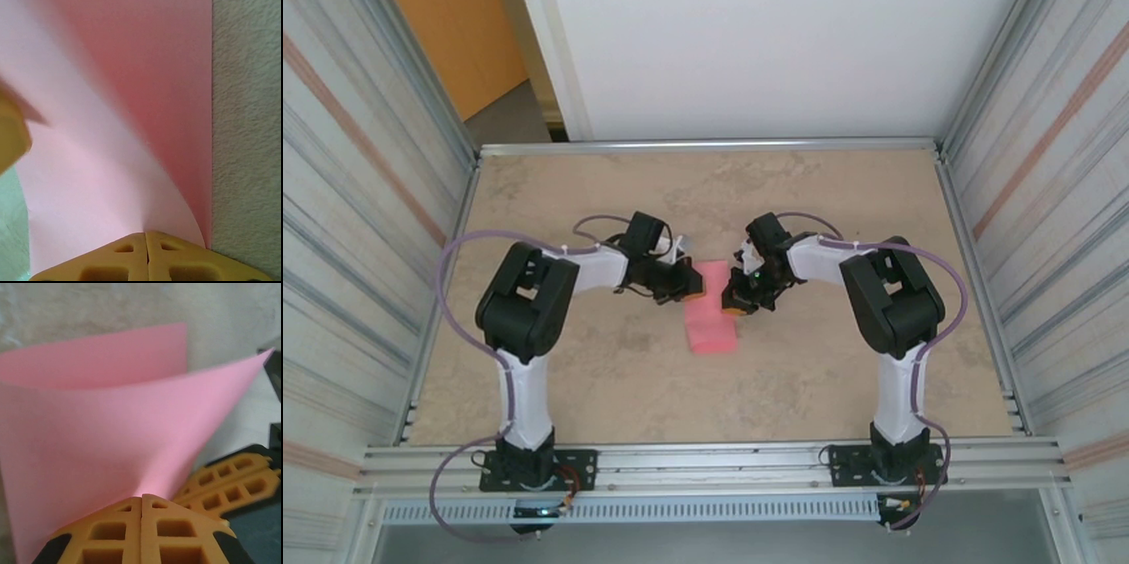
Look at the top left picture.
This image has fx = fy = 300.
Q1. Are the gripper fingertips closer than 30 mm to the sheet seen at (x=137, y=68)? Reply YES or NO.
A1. NO

